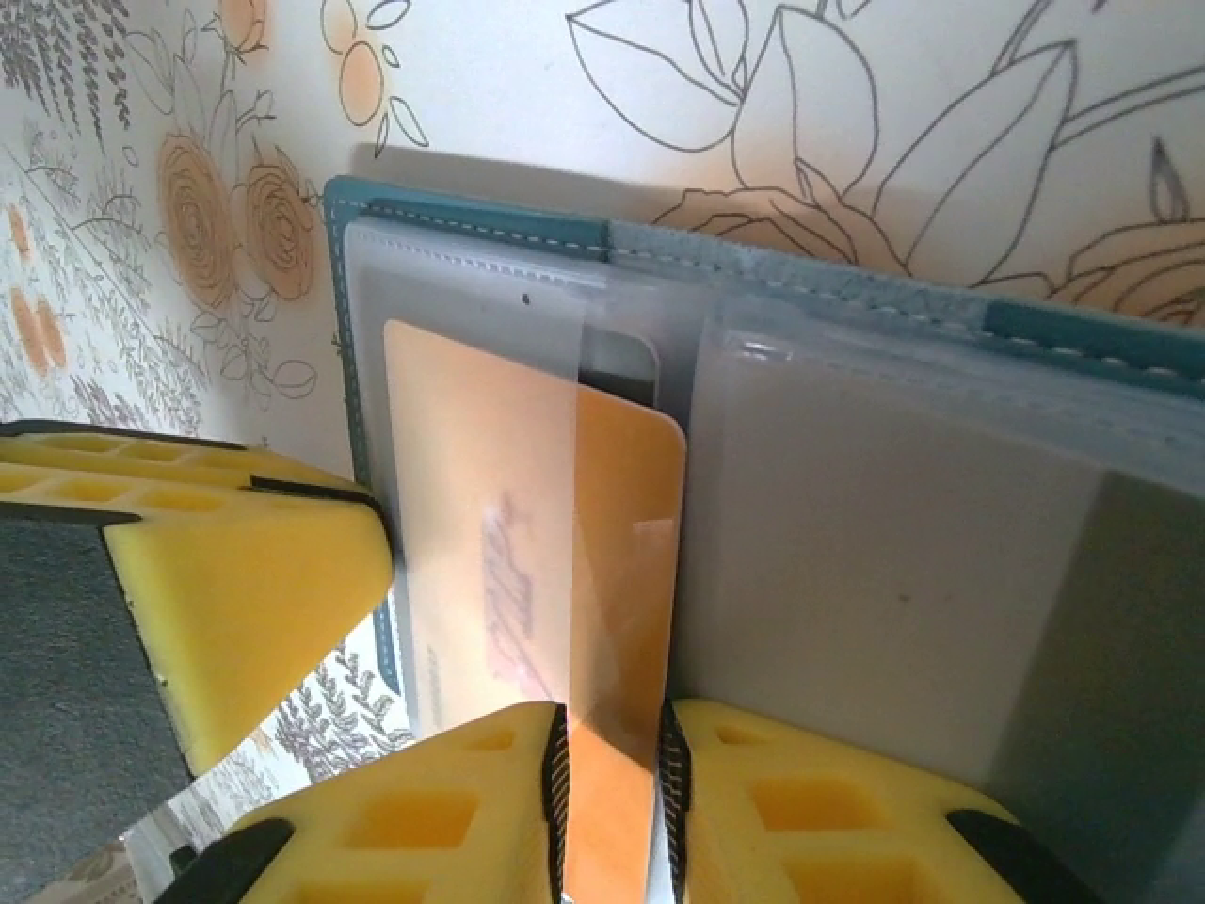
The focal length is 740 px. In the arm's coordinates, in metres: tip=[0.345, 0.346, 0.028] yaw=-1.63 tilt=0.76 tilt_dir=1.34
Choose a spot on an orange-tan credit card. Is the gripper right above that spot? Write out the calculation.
Orange-tan credit card: pixel (631, 547)
Spot straight below the gripper: (645, 711)
Error right in the picture ≈ -0.002 m
Error up in the picture ≈ 0.023 m
Picture right, in the arm's axes = (cos(yaw), sin(yaw)) = (cos(-1.63), sin(-1.63)) = (-0.059, -0.998)
Picture up, in the arm's axes = (-sin(yaw), cos(yaw)) = (0.998, -0.059)
Move = error right × picture right + error up × picture up = -0.002 × (-0.059, -0.998) + 0.023 × (0.998, -0.059) = (0.023, 0.001) m
New position = tip + move = (0.345, 0.346) + (0.023, 0.001) = (0.368, 0.347) m
Distance to move = √(0.023² + 0.001²) = 0.023 m
Lined up (within 0.02 m)? 0.023 ≥ 0.02, so no
